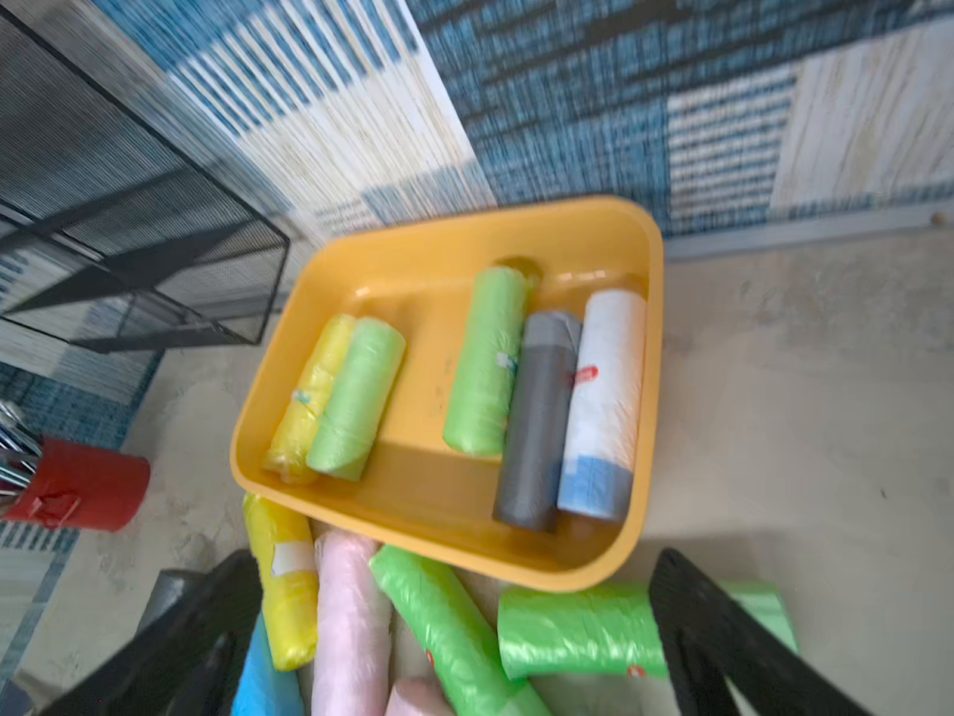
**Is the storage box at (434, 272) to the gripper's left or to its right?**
Left

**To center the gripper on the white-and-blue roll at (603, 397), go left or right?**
Right

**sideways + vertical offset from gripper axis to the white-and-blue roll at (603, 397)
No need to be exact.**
Right by 96 millimeters, down by 52 millimeters

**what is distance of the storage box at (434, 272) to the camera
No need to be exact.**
415 millimeters

